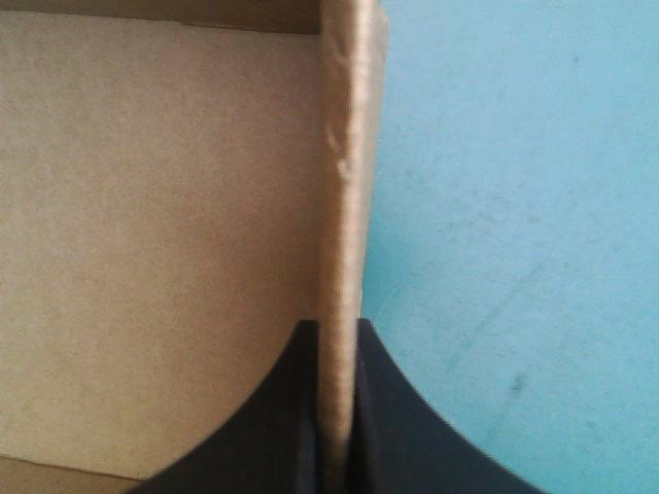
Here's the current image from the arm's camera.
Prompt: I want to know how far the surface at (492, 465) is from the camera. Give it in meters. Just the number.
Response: 0.07

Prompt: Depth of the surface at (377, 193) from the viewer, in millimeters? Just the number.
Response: 220

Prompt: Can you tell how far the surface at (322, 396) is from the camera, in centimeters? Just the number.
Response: 9

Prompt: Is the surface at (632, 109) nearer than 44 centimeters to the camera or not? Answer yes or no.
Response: Yes

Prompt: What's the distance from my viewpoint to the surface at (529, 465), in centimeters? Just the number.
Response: 24

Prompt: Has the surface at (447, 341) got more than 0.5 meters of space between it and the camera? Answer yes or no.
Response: No

